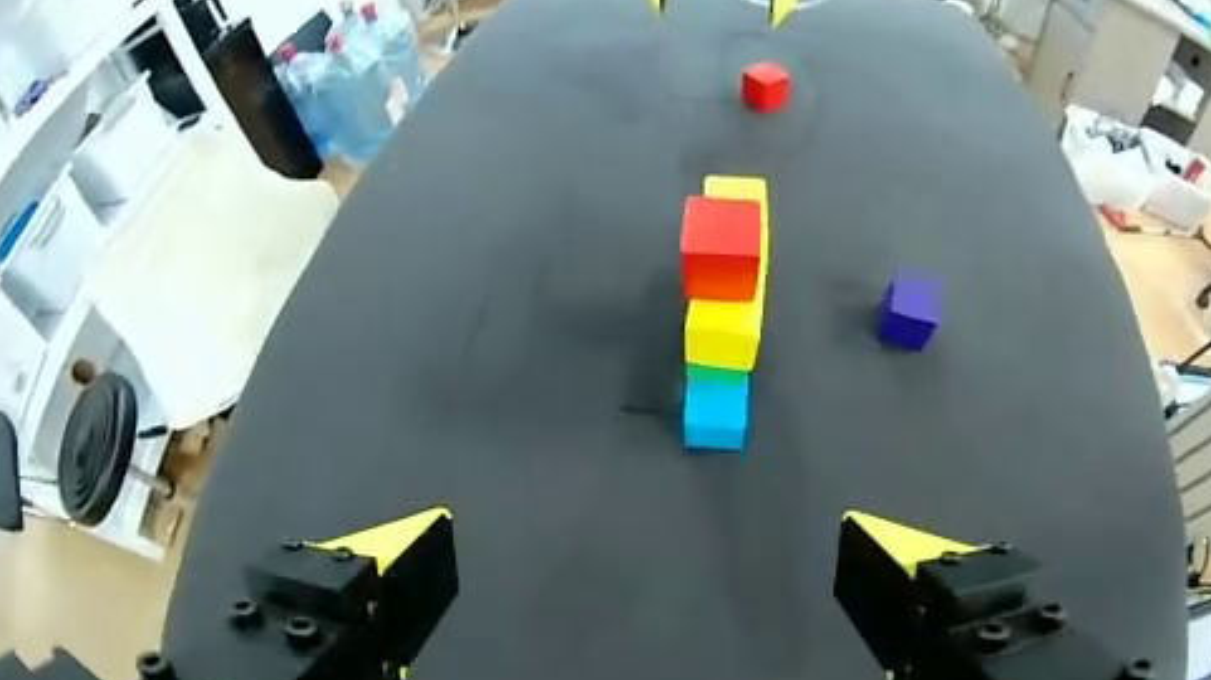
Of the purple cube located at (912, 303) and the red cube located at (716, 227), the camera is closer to the red cube.
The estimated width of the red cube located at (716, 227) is 0.029 meters.
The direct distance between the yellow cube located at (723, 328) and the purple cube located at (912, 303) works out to 0.140 meters.
